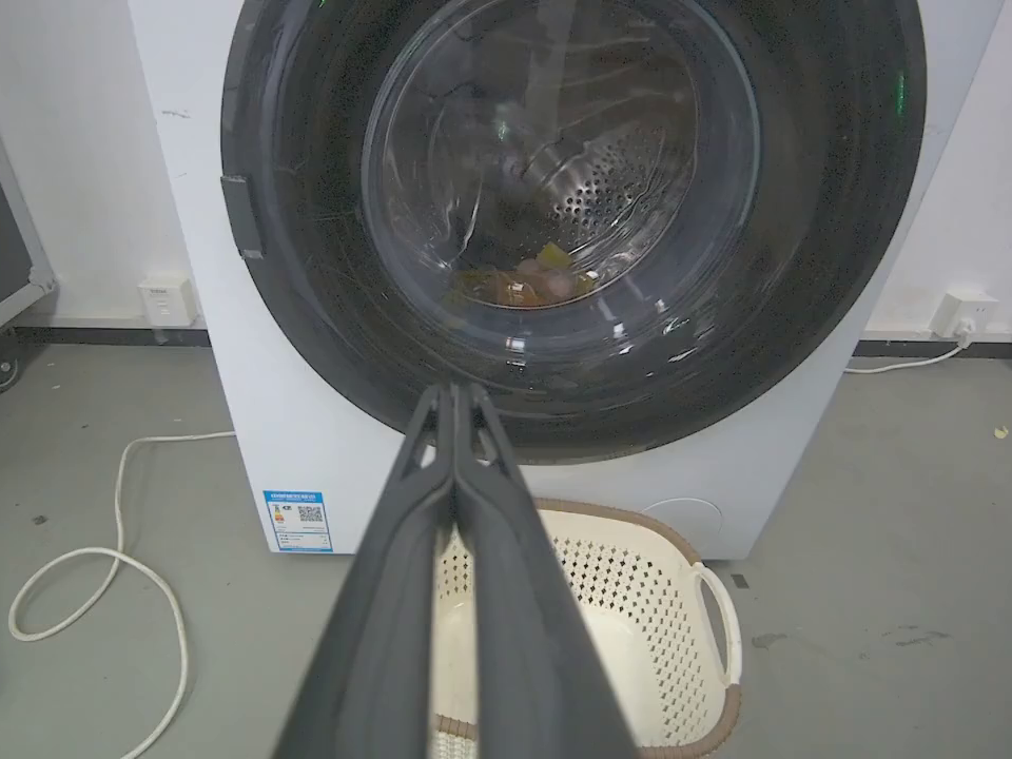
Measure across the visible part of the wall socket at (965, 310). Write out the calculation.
Real size ≈ 10.9 cm
Edges: (952, 338), (976, 290)
Size in pixels = √((976 − 952)² + (338 − 290)²) = 54 px
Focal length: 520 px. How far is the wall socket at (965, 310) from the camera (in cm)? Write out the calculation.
Depth = focal length × real size / size in pixels = 520 × 10.9 / 54 = 105.0 cm
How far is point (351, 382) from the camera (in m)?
0.468
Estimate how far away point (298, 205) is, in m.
0.395
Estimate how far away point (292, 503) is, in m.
0.605
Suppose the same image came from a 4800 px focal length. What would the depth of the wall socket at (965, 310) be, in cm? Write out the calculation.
Depth = focal length × real size / size in pixels = 4800 × 10.9 / 54 = 968.9 cm
